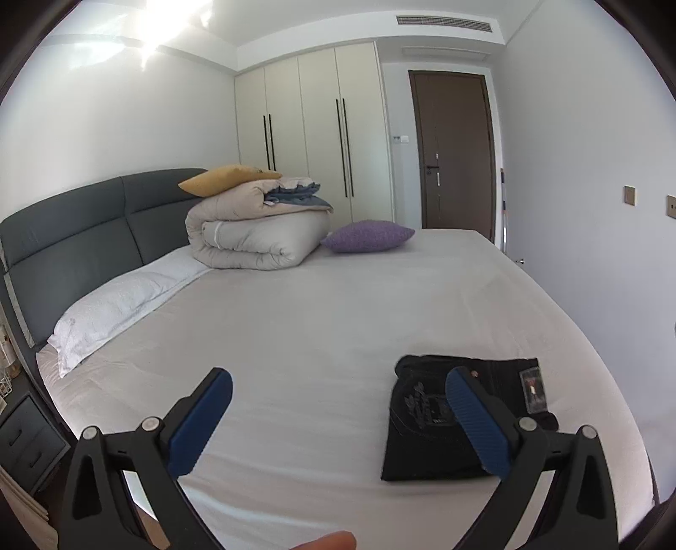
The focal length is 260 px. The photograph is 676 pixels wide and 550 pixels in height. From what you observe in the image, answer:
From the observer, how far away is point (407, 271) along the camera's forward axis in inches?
36.63

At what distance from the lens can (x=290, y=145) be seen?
2662mm

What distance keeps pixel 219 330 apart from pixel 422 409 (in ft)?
1.88

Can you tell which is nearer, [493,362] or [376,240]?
[493,362]

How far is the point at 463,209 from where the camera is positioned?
9.400 ft

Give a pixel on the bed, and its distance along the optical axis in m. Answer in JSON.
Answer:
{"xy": [338, 305], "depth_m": 0.751}

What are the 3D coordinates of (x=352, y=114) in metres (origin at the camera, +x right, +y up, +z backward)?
(0.144, 1.941, -2.360)

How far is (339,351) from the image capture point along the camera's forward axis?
1.796ft

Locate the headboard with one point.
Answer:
(85, 224)

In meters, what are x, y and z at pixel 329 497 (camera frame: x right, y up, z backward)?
(-0.012, -0.254, -0.251)

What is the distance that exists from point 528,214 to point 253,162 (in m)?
3.19

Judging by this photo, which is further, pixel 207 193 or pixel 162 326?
pixel 207 193

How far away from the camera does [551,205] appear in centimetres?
155.9

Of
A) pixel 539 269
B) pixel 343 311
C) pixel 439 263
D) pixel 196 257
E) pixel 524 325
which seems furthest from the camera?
pixel 539 269

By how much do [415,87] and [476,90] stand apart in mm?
799

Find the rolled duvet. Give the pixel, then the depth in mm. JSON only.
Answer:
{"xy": [254, 237], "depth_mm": 1100}

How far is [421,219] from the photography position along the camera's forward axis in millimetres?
3091

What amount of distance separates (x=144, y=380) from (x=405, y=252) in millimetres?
1094

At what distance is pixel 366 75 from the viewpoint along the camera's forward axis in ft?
6.95

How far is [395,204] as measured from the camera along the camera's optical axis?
8.911 ft
